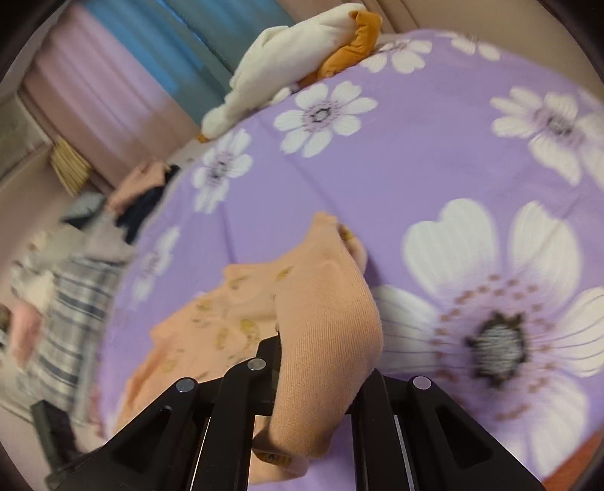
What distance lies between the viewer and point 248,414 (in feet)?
0.18

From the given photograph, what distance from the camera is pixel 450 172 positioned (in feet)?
0.67

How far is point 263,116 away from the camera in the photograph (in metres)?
0.53

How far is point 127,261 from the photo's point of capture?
2.513 ft

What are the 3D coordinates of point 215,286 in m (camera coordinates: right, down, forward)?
(-0.122, 0.056, 0.310)

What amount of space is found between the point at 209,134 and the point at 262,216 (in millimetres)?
693

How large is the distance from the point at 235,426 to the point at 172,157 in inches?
58.89

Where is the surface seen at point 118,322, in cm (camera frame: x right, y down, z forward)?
(-52.4, 21.0, 48.7)

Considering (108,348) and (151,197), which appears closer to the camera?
(108,348)

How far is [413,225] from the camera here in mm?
194

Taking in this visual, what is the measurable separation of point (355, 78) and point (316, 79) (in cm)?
14.4

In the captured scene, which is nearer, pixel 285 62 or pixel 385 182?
pixel 385 182

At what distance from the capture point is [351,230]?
9.16 inches

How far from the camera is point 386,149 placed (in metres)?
0.29

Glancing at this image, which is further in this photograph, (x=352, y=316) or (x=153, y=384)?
(x=153, y=384)

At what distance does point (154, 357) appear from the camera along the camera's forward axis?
0.868 feet

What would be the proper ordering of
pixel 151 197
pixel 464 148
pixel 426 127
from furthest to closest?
pixel 151 197 → pixel 426 127 → pixel 464 148

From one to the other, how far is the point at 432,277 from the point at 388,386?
0.12m

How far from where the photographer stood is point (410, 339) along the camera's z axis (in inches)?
5.42

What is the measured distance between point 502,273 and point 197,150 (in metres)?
1.08

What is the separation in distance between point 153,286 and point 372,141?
53.8 centimetres

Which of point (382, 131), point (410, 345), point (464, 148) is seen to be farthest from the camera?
point (382, 131)

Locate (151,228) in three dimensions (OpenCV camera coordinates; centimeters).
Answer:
(-52.6, -6.8, 69.4)
